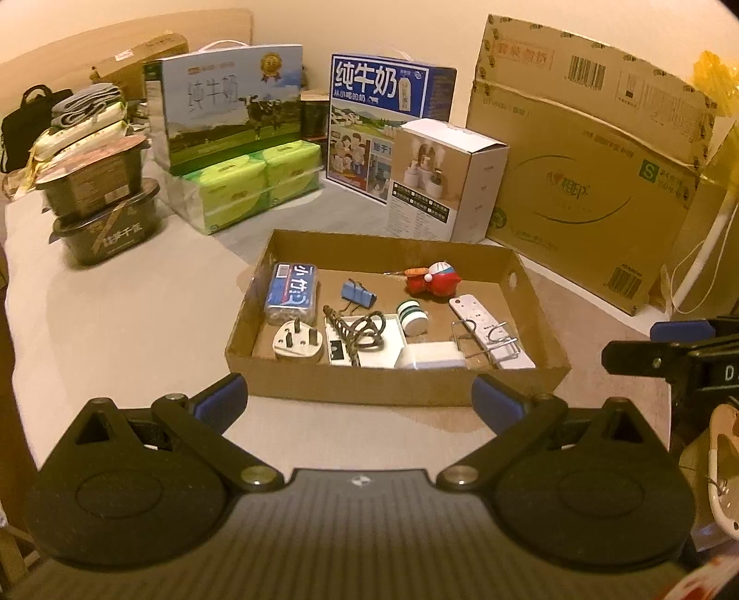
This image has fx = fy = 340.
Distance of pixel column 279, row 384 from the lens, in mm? Approx. 303 mm.
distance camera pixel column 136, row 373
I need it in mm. Approx. 319 mm.
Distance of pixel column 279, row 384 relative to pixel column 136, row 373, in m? Approx. 0.177 m.
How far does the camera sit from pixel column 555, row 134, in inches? Approx. 16.6 in.
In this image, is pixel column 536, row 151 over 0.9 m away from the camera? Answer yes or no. No.
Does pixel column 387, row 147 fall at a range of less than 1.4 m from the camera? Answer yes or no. Yes.
